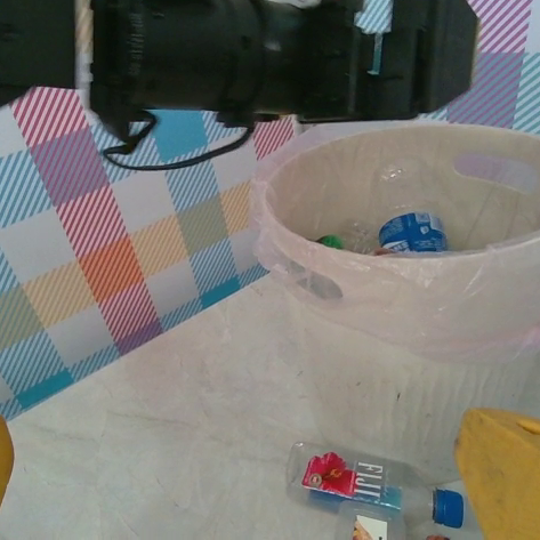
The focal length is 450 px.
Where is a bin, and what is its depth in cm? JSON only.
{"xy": [414, 339], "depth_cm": 32.7}
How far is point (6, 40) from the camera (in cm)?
16.0
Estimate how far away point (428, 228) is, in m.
0.427
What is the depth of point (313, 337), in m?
0.408
